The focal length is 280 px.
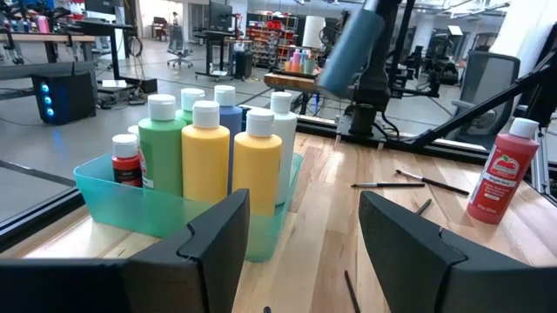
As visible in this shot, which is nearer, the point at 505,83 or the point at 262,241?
the point at 262,241

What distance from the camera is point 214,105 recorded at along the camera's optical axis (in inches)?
11.44

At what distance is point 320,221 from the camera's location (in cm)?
42.0

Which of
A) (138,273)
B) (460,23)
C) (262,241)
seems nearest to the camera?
(138,273)

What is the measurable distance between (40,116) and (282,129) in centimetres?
354.7

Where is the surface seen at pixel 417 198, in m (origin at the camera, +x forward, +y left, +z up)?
(0.515, -0.251, -0.073)

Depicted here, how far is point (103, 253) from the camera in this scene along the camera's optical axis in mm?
319

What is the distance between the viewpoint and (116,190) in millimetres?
328

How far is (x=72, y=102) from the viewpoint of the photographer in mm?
2886

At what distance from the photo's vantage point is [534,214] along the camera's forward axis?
0.50m

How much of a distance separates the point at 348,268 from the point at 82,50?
12.336 feet

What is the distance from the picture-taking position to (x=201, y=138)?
0.28 meters

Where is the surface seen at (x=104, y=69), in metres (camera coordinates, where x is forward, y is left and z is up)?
(3.817, 2.407, 1.231)

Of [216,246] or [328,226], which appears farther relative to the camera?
[328,226]

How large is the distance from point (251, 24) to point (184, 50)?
50.22 inches

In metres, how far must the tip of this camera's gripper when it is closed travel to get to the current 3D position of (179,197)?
0.24

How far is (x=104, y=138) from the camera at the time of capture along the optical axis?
8.605 ft

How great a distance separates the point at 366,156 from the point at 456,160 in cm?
25.2

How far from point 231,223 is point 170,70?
500.2cm

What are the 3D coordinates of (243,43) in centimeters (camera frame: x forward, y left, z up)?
(414.4, 55.4, 170.0)

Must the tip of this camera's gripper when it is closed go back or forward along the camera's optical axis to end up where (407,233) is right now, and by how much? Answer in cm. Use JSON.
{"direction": "back", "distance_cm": 3.7}

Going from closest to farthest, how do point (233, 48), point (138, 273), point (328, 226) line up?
point (138, 273) < point (328, 226) < point (233, 48)

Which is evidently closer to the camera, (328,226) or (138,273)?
(138,273)

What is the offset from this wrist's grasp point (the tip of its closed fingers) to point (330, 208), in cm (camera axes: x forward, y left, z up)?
(34.7, -7.0, -6.1)

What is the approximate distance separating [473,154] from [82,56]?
3.80 m

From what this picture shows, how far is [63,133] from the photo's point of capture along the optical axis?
8.671 ft

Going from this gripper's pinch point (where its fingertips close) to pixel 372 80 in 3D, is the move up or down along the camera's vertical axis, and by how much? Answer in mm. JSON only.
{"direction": "up", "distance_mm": 208}
